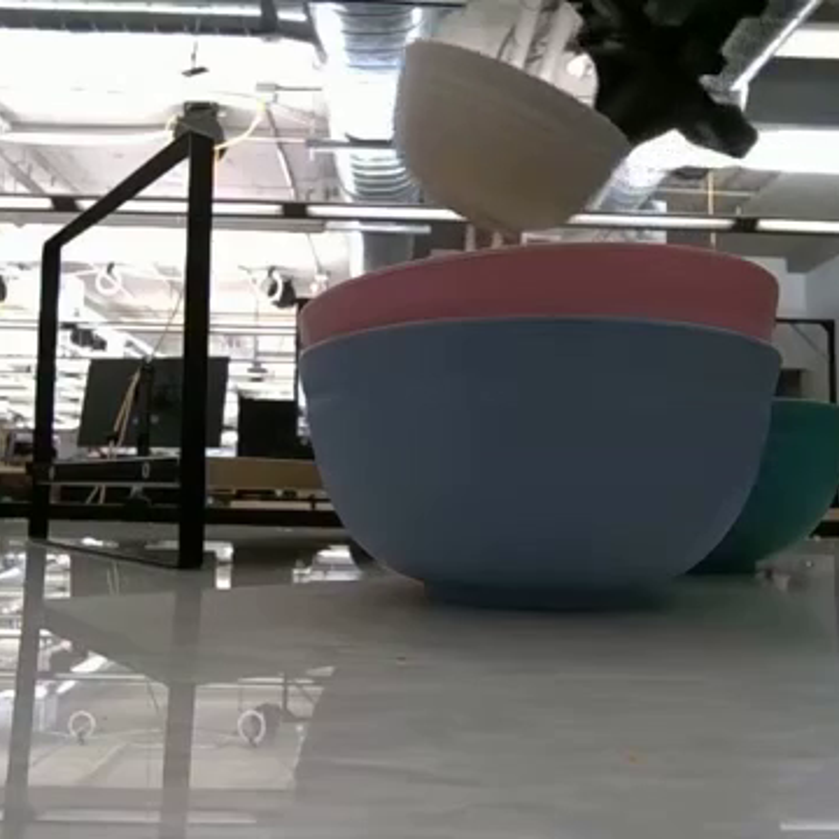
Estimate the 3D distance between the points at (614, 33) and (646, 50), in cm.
2.5
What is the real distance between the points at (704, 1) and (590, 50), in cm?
7.0
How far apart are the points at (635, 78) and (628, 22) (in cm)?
3.7
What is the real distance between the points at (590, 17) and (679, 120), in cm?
10.6
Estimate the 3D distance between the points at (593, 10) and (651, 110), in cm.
9.1
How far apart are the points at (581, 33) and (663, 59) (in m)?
0.078
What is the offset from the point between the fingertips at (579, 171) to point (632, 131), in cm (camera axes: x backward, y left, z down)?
1.5, -3.1, -2.1
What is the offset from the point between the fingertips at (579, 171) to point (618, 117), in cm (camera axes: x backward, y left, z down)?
2.8, -1.9, -2.5
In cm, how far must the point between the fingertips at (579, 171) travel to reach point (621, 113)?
4.5
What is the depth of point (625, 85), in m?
0.469
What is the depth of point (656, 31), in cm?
45.7
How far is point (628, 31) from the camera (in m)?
0.465
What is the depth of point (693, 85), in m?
0.491
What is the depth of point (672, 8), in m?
0.463
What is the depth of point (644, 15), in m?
0.468
